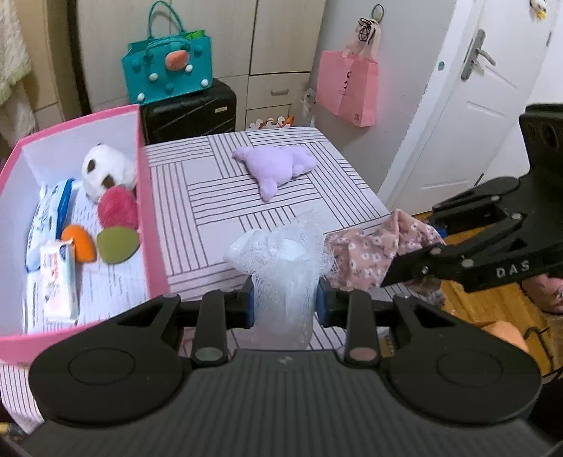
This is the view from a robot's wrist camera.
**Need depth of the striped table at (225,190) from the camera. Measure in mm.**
353 millimeters

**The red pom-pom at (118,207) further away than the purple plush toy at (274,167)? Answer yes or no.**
no

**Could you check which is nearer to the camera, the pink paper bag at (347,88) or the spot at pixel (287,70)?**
the pink paper bag at (347,88)

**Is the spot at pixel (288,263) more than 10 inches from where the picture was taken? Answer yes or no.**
no

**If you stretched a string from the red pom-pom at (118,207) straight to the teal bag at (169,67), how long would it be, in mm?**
621 millimeters

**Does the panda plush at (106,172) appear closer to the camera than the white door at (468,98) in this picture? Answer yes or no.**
yes

